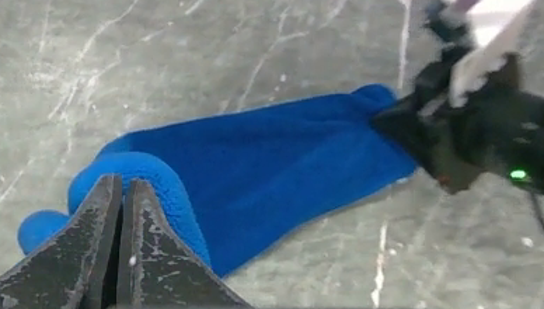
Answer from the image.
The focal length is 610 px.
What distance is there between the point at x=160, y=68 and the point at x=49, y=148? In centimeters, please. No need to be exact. 12cm
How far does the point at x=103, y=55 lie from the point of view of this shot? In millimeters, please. 505mm
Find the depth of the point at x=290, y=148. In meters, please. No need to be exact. 0.51m
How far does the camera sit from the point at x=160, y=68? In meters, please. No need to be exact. 0.51m
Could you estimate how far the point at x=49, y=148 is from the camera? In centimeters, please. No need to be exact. 48cm
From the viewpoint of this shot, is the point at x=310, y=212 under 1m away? yes
